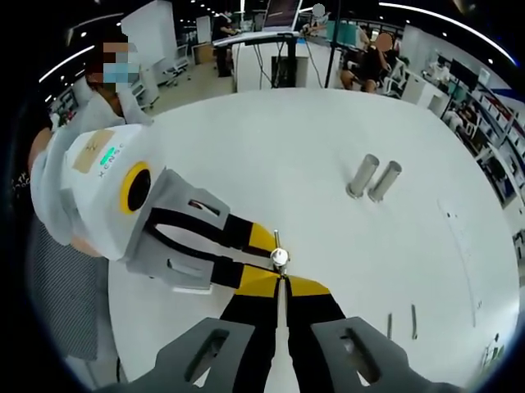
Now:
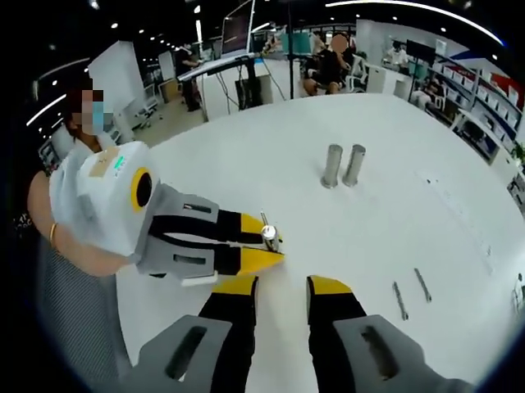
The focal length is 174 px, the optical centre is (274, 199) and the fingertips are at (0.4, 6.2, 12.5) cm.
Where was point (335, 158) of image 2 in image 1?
[368, 169]
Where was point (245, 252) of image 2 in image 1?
[248, 270]
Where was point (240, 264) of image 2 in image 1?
[240, 281]
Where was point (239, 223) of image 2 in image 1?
[249, 234]
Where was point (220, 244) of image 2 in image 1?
[222, 256]
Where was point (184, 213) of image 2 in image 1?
[189, 211]
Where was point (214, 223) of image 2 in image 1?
[220, 230]
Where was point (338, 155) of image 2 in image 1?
[373, 167]
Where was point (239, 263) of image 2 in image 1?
[239, 280]
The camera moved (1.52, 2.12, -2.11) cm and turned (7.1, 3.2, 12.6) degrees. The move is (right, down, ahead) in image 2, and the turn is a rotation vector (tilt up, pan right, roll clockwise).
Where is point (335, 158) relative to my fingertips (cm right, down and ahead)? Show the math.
In image 1: (368, 169)
Lens distortion: too large to triangulate
Depth ≈ 21.6 cm
Right of the camera ≈ 8.1 cm
Down from the camera ≈ -5.4 cm
From the fingertips = (right, down, depth) - fingertips = (8.1, -5.4, 21.6) - (0.4, 6.2, 12.5) = (7.7, -11.6, 9.1) cm
Would closing now pinch that exact spot? no
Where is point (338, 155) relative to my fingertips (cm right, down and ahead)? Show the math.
In image 1: (373, 167)
Lens distortion: too large to triangulate
Depth ≈ 21.1 cm
Right of the camera ≈ 8.4 cm
Down from the camera ≈ -5.8 cm
From the fingertips = (right, down, depth) - fingertips = (8.4, -5.8, 21.1) - (0.4, 6.2, 12.5) = (8.0, -12.0, 8.6) cm
Would closing now pinch that exact spot? no
